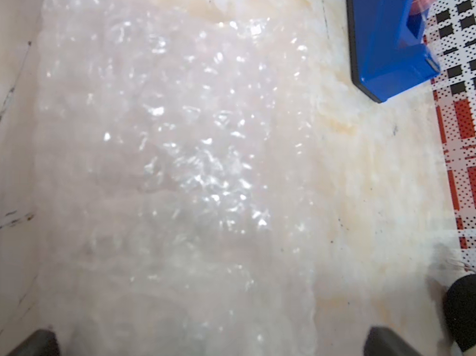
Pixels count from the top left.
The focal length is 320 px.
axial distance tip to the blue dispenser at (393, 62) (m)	0.256
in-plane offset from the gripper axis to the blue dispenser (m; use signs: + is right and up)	(0.177, 0.028)
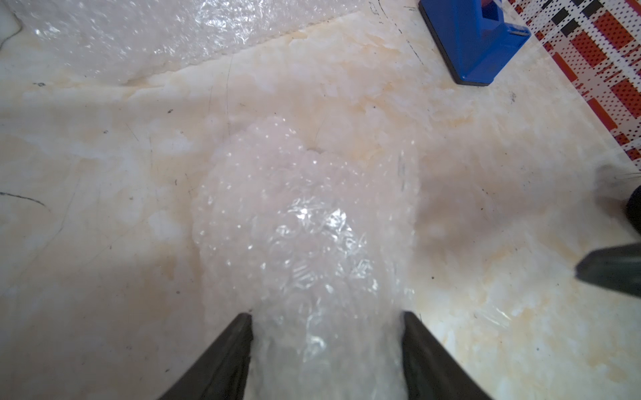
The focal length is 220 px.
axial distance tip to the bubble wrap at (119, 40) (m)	0.091
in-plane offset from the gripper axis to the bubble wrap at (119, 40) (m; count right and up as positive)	(-0.118, 0.106)
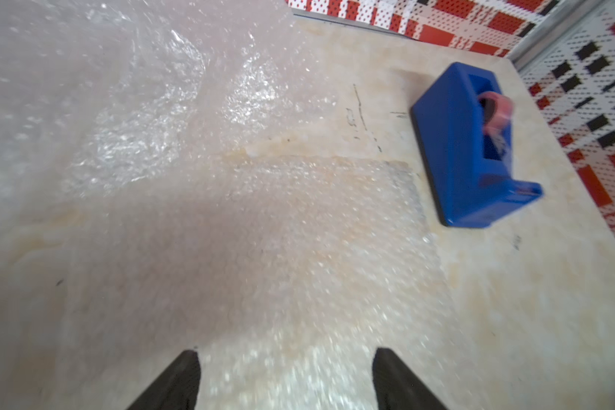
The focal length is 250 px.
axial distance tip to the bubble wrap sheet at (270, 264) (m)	0.100
